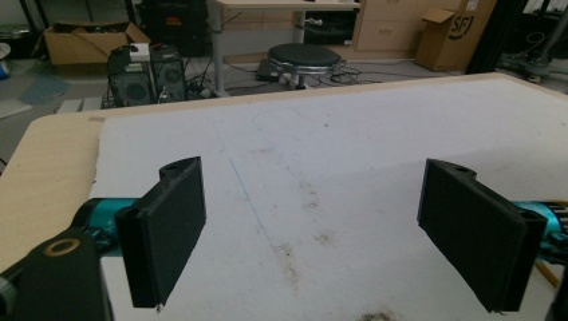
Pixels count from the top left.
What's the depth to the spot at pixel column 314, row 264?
about 22.5 cm
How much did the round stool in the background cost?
The photo can't tell us what the stool cost.
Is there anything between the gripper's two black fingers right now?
No, the gripper is open and isn't holding anything.
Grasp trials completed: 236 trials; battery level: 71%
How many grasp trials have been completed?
236 trials
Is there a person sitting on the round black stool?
No, the stool is empty.
